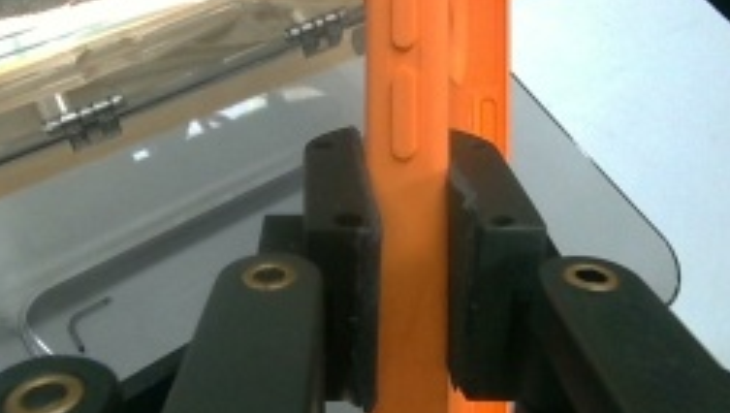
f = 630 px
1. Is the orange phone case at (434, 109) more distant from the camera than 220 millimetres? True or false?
false
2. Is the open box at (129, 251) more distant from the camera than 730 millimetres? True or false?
false
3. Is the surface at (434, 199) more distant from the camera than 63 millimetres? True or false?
true
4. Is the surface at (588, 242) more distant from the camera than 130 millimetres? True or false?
true
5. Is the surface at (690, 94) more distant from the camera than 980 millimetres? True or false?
false
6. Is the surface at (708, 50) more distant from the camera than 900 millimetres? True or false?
false
